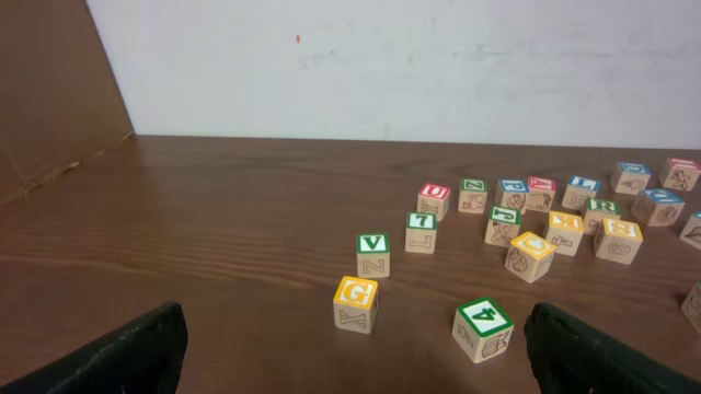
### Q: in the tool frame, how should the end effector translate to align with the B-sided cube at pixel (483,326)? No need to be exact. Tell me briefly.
9 centimetres to the right and 12 centimetres down.

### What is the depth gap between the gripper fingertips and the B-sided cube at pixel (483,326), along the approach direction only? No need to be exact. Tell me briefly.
12 centimetres along the approach axis.

